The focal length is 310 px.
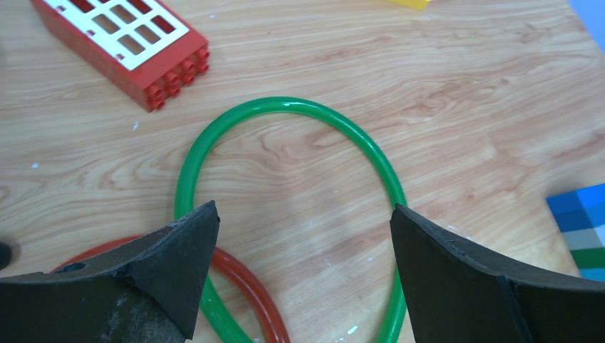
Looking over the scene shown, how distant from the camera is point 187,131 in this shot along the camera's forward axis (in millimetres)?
235

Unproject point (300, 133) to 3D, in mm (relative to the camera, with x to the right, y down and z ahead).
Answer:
(-6, -35, 265)

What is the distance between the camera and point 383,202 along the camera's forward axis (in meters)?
0.268

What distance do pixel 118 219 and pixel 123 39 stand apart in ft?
0.398

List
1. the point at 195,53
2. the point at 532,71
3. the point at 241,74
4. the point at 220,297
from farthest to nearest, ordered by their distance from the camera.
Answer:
the point at 532,71 > the point at 241,74 > the point at 195,53 > the point at 220,297

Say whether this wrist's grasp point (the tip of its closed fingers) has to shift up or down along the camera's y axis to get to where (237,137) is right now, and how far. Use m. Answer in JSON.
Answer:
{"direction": "up", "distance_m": 0.047}

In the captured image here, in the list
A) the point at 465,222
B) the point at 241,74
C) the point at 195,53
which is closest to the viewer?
the point at 195,53

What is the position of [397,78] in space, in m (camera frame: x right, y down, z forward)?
(0.094, -0.101, 0.324)

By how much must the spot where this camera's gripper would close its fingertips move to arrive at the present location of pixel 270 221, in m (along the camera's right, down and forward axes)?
(-0.027, 0.018, 0.083)

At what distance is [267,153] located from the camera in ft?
0.818

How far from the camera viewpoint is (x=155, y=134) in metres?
0.226

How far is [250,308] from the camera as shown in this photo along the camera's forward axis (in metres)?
0.208

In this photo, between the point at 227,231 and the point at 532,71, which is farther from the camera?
the point at 532,71

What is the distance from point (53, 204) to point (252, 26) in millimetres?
213

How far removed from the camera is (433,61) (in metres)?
0.352

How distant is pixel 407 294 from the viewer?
0.124m

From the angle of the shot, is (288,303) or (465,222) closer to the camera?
(288,303)

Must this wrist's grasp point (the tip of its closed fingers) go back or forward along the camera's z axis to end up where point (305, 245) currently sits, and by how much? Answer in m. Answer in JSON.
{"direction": "forward", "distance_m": 0.085}

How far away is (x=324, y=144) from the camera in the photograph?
269mm

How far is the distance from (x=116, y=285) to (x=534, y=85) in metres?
0.494

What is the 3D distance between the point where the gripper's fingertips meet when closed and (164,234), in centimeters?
6.6

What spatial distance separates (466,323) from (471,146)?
0.289 meters

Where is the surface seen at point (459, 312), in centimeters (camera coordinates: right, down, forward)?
(4.1, 3.7, 8.3)

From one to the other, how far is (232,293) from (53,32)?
22.7 centimetres

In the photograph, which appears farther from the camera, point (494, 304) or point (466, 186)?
point (466, 186)

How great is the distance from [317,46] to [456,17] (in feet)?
0.711

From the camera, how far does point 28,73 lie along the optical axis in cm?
21.3
